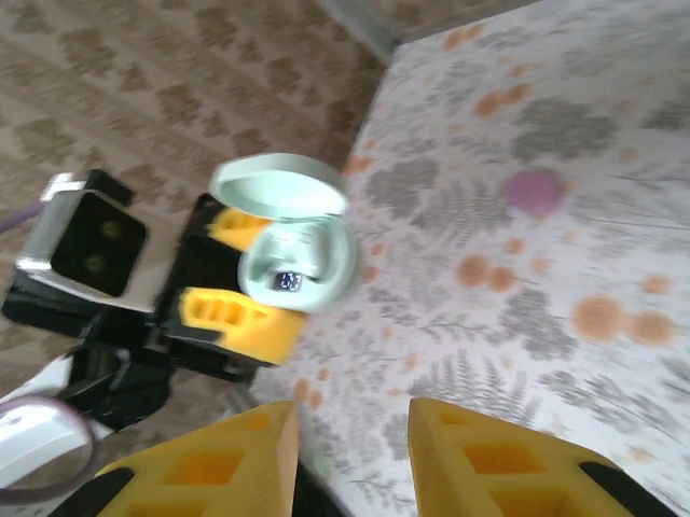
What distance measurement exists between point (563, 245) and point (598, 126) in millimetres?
134

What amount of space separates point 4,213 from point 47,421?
0.418 meters

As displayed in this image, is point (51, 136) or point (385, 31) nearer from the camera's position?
point (51, 136)

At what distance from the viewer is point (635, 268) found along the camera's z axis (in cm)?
36.4

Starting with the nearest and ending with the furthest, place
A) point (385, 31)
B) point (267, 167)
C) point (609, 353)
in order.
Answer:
point (267, 167)
point (609, 353)
point (385, 31)

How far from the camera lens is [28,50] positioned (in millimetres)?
564

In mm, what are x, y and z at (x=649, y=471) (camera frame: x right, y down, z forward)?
(224, 159, 310)

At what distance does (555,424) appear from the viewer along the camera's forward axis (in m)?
0.369

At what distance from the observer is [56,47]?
58.0 centimetres

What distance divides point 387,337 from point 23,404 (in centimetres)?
38.4

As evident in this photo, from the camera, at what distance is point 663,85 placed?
401 mm

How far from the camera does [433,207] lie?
577 mm

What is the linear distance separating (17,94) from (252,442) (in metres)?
0.707

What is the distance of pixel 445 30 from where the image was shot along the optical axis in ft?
2.340

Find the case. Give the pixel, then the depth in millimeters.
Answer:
(302, 264), 174 millimeters

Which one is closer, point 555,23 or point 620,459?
point 620,459

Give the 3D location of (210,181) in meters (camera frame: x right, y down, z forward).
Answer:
(-0.239, -0.134, 0.733)

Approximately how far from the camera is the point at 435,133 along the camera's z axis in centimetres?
63.0
